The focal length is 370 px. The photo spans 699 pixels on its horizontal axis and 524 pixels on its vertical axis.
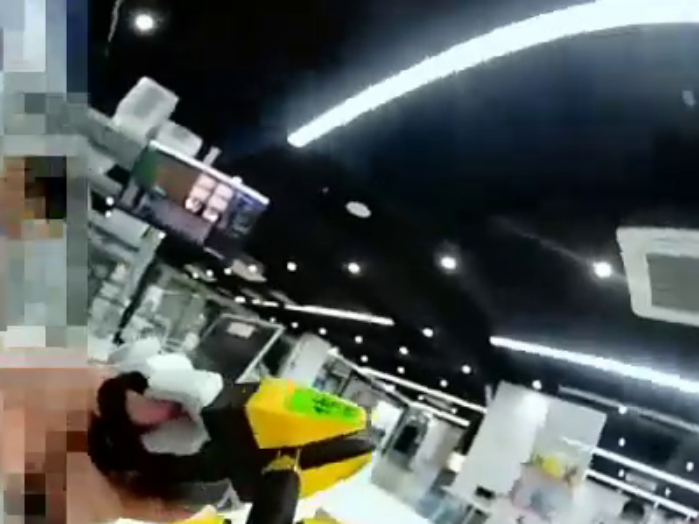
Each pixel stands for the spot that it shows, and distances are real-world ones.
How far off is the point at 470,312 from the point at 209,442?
482.6cm

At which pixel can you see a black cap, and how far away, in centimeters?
(268,517), 9.4 centimeters

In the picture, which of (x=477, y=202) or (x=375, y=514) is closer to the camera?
(x=375, y=514)

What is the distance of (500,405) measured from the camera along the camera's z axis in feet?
17.528

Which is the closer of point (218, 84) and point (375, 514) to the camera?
point (375, 514)

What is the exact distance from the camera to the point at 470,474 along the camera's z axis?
4.702 meters

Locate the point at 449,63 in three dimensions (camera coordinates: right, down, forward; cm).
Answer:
(59.7, -111.5, 180.4)

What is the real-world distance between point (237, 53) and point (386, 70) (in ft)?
4.172

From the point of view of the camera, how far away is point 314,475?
0.454ft

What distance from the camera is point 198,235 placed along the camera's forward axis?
1.657 meters

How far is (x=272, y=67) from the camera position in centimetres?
276.7

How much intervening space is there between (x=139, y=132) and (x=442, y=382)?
5.516 meters

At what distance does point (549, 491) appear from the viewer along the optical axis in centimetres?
282.5

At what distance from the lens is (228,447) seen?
0.142 metres

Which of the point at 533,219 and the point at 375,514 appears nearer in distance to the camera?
the point at 375,514

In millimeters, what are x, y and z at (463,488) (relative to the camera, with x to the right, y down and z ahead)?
(1870, 3179, 4578)

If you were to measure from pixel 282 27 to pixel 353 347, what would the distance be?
15.334 feet

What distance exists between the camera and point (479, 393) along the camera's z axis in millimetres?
5857
